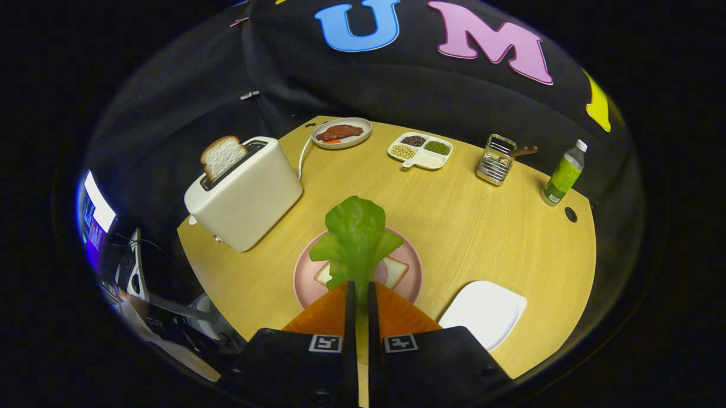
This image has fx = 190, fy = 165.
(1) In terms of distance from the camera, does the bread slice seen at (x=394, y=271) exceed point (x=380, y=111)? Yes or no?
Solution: no
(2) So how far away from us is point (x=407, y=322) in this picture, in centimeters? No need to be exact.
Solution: 8
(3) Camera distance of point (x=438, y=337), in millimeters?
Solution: 59
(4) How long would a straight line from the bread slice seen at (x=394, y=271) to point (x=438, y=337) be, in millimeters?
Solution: 194
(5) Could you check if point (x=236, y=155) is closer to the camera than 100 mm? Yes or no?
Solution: no
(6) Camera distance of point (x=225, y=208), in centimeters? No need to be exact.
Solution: 27
